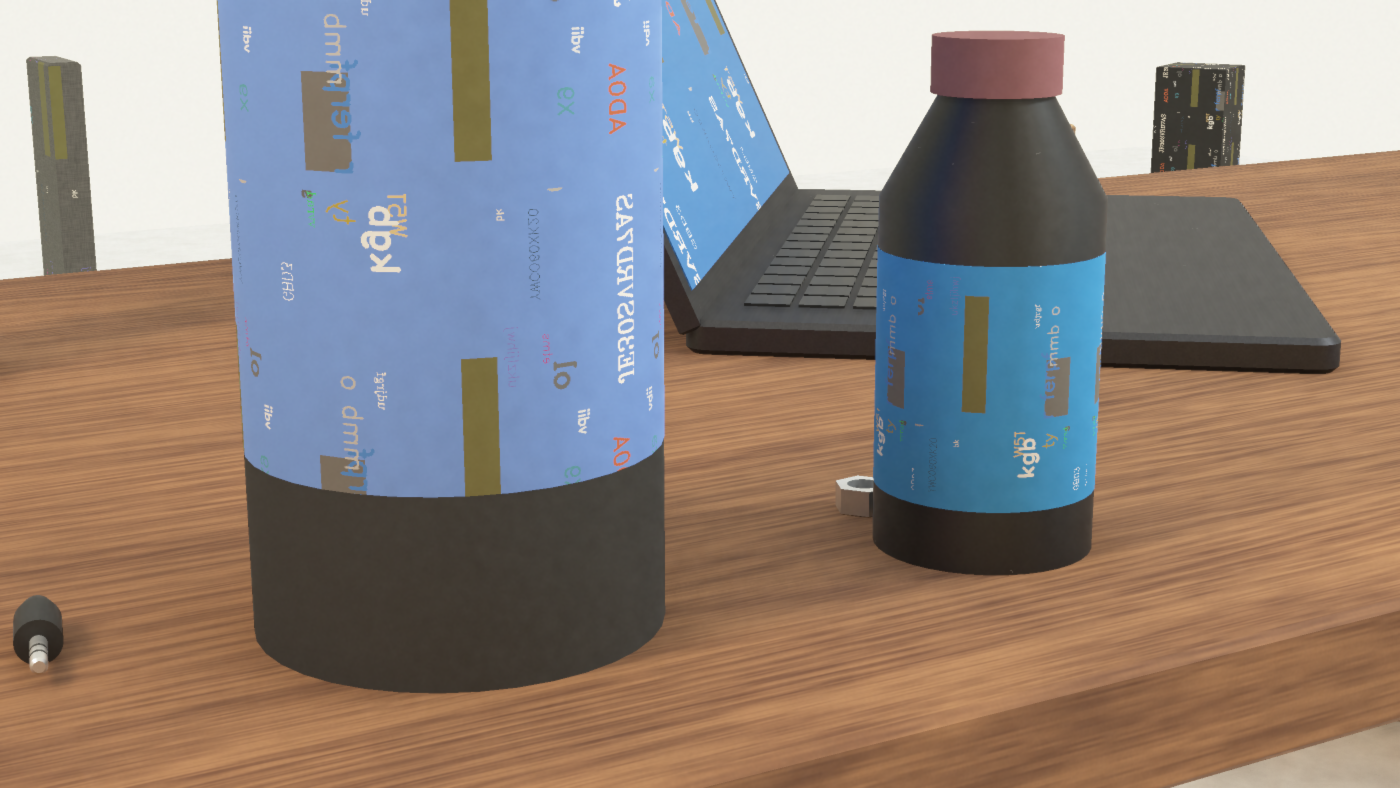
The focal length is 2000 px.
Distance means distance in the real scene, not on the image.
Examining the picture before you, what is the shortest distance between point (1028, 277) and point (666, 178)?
286mm

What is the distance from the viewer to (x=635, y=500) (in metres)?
0.405

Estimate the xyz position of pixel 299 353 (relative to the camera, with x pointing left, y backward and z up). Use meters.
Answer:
(0.076, -0.382, 0.008)

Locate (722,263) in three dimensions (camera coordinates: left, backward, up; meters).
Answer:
(-0.008, -0.746, 0.049)

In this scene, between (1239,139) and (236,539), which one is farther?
(1239,139)

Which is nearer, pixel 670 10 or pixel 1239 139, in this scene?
pixel 670 10

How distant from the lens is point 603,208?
383 millimetres

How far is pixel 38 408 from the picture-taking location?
60.9 cm

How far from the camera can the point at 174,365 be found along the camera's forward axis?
2.181 feet

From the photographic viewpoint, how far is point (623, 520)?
1.320ft

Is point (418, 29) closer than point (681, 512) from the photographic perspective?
Yes

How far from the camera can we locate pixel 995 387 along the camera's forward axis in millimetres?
447

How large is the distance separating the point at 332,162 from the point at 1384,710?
25.9 cm

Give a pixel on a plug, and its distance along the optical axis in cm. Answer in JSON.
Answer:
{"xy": [37, 632], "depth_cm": 40.4}

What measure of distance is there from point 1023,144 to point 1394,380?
25.4 cm

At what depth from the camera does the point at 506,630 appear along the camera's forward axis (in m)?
0.390

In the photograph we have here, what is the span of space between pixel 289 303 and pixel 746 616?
0.121 metres

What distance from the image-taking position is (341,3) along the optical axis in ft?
1.183
